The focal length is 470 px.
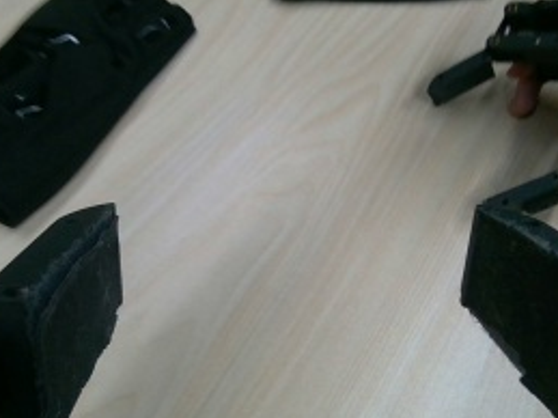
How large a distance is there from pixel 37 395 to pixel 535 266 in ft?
0.261

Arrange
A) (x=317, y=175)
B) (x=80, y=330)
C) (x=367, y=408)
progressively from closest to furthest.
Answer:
(x=80, y=330) < (x=367, y=408) < (x=317, y=175)

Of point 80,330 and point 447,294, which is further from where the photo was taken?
point 447,294

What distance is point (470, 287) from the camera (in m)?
0.097

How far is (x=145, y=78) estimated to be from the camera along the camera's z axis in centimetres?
28.4

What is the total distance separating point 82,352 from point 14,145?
0.662 feet

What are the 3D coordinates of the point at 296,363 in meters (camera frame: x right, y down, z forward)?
(0.008, 0.075, 0.228)

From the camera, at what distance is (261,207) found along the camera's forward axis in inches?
10.41

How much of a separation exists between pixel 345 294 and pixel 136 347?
0.109m

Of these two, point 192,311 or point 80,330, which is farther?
point 192,311

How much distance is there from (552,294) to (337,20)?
12.32 inches

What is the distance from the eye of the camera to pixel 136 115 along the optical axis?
0.280 metres

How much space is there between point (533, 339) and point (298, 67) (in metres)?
0.269

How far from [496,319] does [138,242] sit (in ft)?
0.625

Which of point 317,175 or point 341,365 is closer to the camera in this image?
point 341,365

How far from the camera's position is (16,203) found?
22.3cm

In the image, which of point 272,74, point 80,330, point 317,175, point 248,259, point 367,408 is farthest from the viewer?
point 272,74

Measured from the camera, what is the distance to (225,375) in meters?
0.220

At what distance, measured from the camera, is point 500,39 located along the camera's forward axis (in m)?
0.292

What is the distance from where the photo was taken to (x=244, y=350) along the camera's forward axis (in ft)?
0.745

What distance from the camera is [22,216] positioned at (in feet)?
0.751

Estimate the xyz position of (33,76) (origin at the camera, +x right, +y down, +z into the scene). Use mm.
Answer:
(-144, -78, 264)

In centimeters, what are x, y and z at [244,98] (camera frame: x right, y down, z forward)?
(-2.3, -7.2, 30.0)
